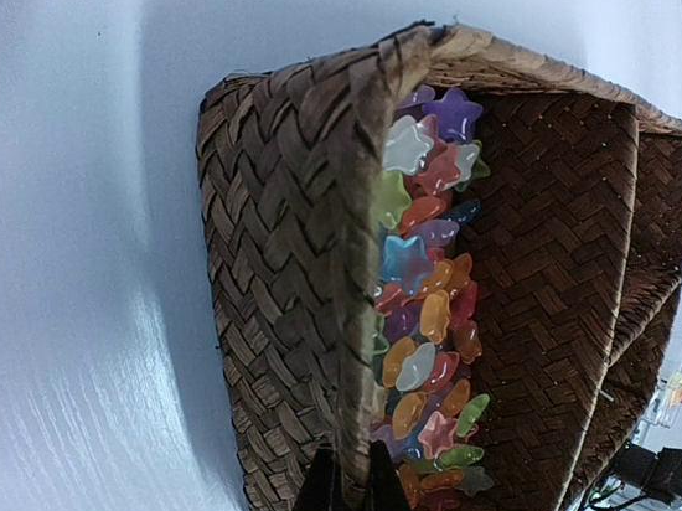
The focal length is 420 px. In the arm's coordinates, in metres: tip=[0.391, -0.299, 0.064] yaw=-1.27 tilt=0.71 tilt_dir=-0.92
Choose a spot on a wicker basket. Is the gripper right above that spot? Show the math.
Wicker basket: at (277, 263)
Spot straight below the gripper: (248, 373)
Error right in the picture: about -0.008 m, ignoring height (the point only appears right of the landing spot because of the viewpoint)
Error up in the picture: about 0.049 m
Picture right, in the arm's axes = (cos(yaw), sin(yaw)) = (cos(-1.27), sin(-1.27)) = (0.296, -0.955)
Picture up, in the arm's axes = (-sin(yaw), cos(yaw)) = (0.955, 0.296)
Move = error right * picture right + error up * picture up = -0.008 * (0.296, -0.955) + 0.049 * (0.955, 0.296) = (0.044, 0.022) m
Target = tip + move = (0.391, -0.299) + (0.044, 0.022) = (0.435, -0.277) m
Length of the move = sqrt(0.044^2 + 0.022^2) = 0.049 m
Lined up (within 0.02 m)? 0.049 >= 0.02, so no
